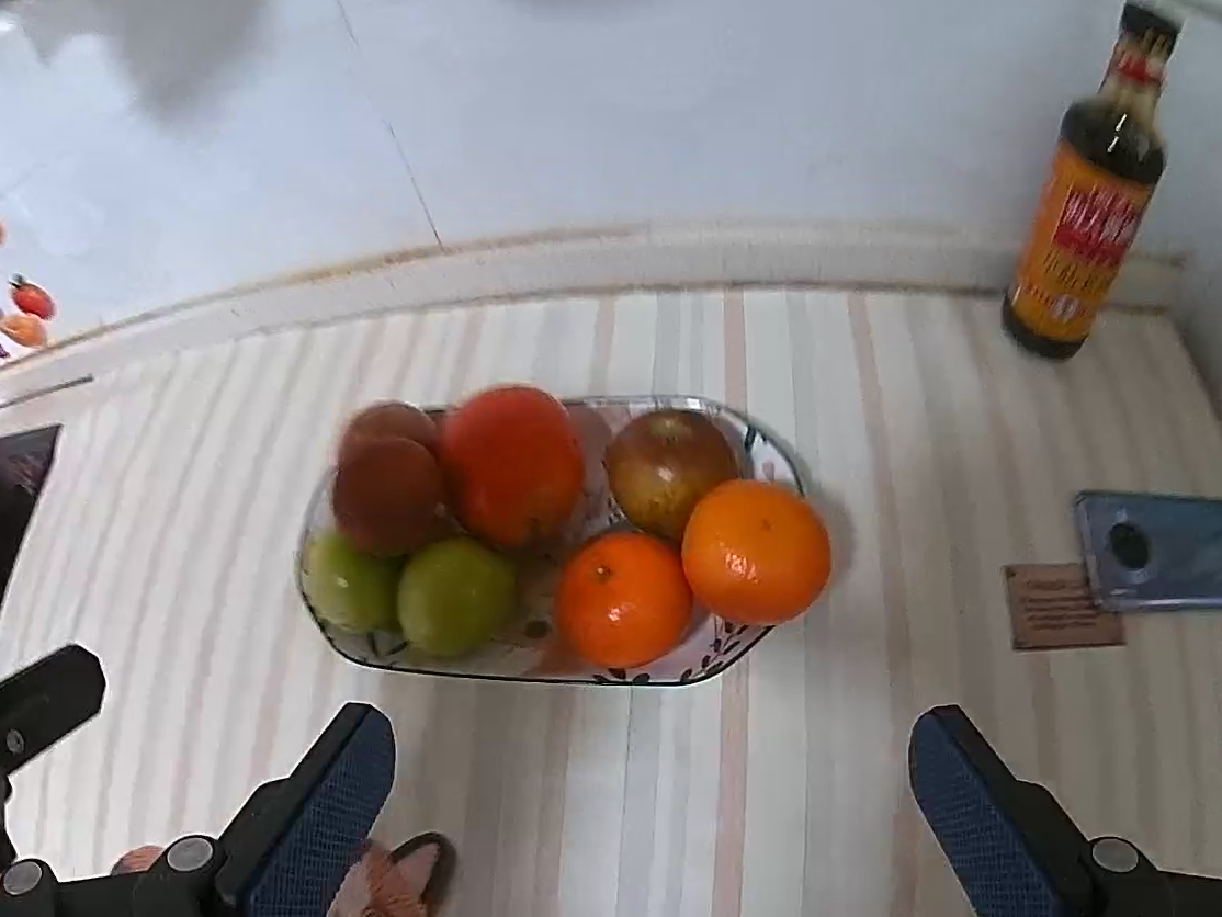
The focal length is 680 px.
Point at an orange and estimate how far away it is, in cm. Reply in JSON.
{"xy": [754, 543], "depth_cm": 26.9}
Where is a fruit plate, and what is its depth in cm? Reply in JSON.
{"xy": [529, 652], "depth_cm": 32.1}
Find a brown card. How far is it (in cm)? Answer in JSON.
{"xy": [1052, 612], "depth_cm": 31.2}
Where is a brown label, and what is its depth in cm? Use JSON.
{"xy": [1089, 211], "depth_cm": 27.8}
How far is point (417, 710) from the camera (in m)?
0.33
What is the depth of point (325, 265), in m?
0.43
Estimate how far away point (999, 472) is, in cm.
35.2
